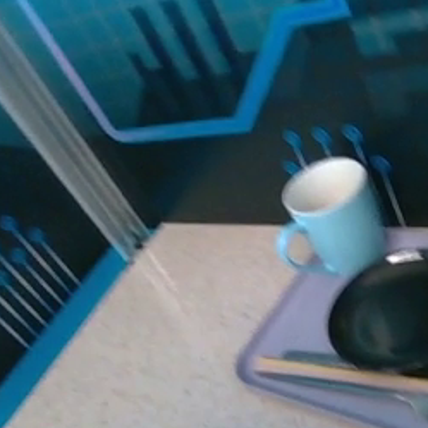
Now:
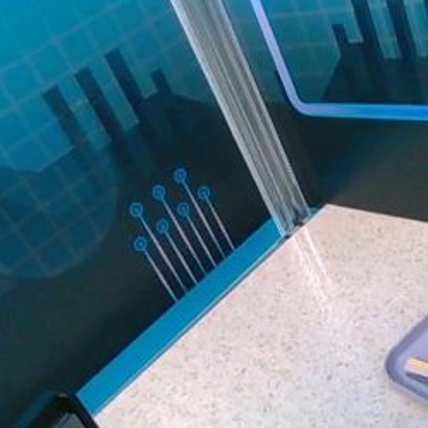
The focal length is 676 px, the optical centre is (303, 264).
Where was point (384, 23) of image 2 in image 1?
[175, 47]
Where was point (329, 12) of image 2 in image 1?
[122, 43]
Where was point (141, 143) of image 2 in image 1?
out of view
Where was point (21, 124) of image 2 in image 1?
out of view
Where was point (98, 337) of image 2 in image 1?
out of view
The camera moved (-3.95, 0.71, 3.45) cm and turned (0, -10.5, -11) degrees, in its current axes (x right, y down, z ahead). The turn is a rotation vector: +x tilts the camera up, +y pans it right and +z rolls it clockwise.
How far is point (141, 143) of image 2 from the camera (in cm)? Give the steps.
In image 1: out of view, so can't triangulate
Estimated depth ≈ 80.7 cm
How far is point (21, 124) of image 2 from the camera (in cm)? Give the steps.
In image 1: out of view, so can't triangulate
Estimated depth ≈ 70.8 cm
